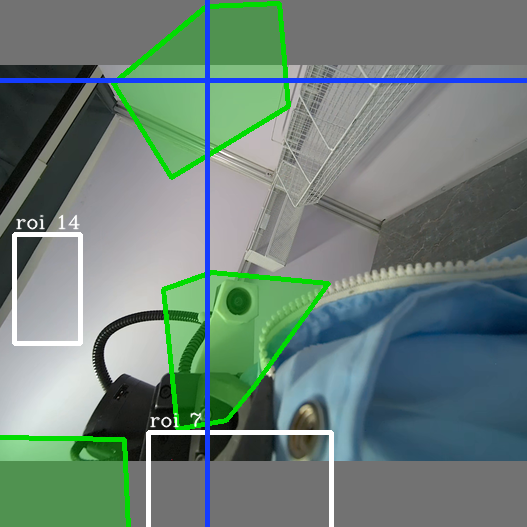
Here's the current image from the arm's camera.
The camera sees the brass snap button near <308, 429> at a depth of 6.4cm.
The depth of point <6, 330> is 66.6cm.
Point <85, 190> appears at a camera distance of 74.2cm.
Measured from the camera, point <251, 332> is 17.3cm away.
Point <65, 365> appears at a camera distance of 66.6cm.
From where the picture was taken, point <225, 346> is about 16.8cm away.
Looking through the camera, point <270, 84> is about 48.1cm away.
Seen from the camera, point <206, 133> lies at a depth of 72.6cm.
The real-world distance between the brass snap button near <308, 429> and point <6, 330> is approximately 91.8cm.
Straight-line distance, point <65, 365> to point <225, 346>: 72.7cm.
